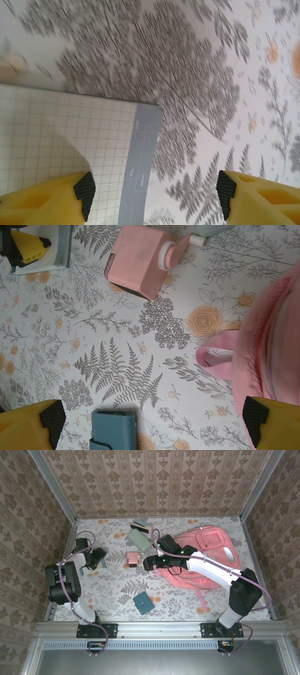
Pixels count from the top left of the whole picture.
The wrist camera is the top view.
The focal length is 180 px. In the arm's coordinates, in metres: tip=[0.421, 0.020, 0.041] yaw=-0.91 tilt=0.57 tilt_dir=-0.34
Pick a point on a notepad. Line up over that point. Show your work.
Notepad: at (70, 150)
Going straight down, the gripper lands at: (134, 161)
Error right in the image ≈ -0.037 m
Error up in the image ≈ 0.015 m
Image right, in the arm's axes = (cos(yaw), sin(yaw)) = (cos(-0.91), sin(-0.91)) = (0.614, -0.790)
Image up, in the arm's axes = (-sin(yaw), cos(yaw)) = (0.790, 0.614)
Move = error right × image right + error up × image up = -0.037 × (0.614, -0.790) + 0.015 × (0.790, 0.614) = (-0.011, 0.038) m
Goal = tip + move = (0.421, 0.020) + (-0.011, 0.038) = (0.410, 0.058) m
Length of the move = √((-0.011)² + 0.038²) = 0.040 m
Lined up before moving (within 0.02 m)? 0.040 ≥ 0.02, so no
